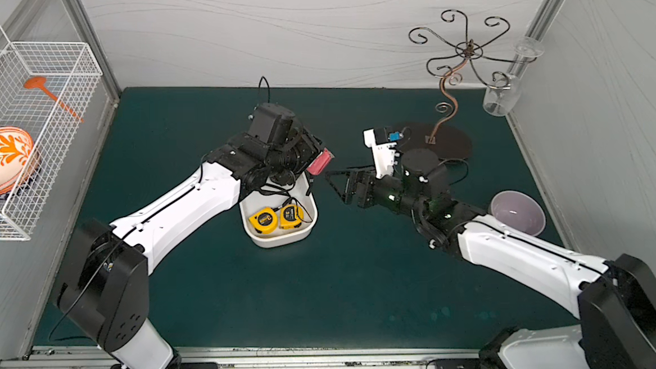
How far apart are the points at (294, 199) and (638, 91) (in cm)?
73.1
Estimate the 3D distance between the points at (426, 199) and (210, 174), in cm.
33.7
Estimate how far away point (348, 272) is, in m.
0.89
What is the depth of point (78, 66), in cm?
73.2
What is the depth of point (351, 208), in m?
0.74
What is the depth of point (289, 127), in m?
0.68
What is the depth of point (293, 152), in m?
0.74
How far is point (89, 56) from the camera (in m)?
0.78
